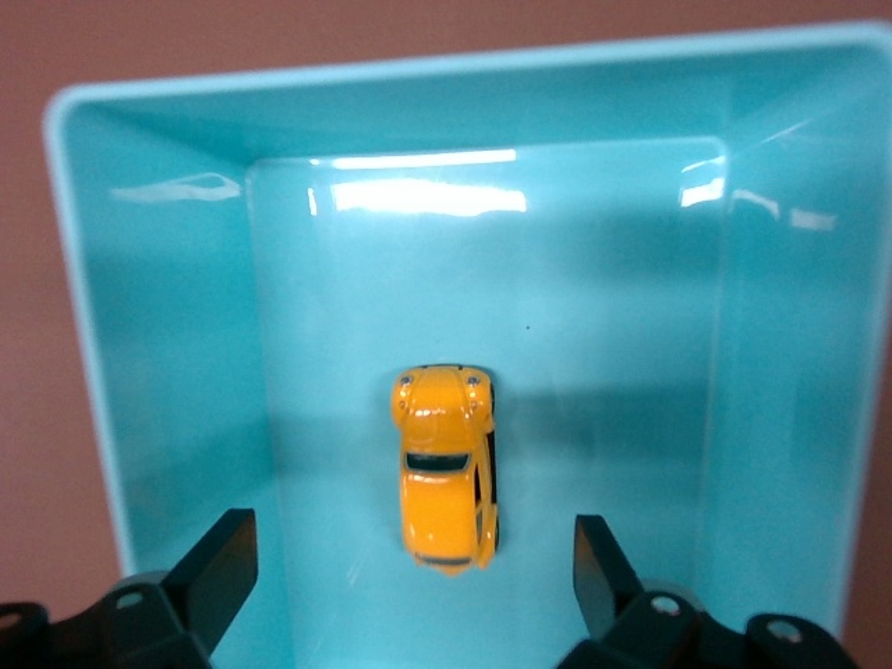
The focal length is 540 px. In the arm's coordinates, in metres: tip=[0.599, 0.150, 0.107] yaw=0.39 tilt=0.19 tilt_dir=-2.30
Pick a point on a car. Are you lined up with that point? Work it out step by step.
Car: at (446, 485)
Where the gripper would land: (457, 449)
Offset right in the picture ≈ -0.003 m
Offset up in the picture ≈ -0.014 m
Picture right, in the arm's axes = (cos(yaw), sin(yaw)) = (cos(0.39), sin(0.39)) = (0.925, 0.380)
Picture up, in the arm's axes = (-sin(yaw), cos(yaw)) = (-0.380, 0.925)
Move = offset right × picture right + offset up × picture up = -0.003 × (0.925, 0.380) + (-0.014) × (-0.380, 0.925) = (0.003, -0.014) m
Goal = tip + move = (0.599, 0.150) + (0.003, -0.014) = (0.602, 0.136) m
Distance to move = √(0.003² + (-0.014)²) = 0.014 m
Lined up (within 0.02 m)? 0.014 < 0.02, so yes
